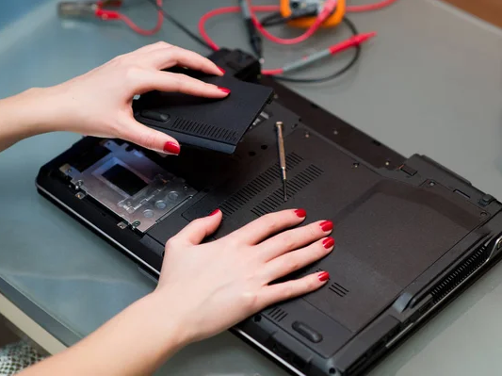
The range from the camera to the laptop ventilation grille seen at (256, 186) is 1059 mm.
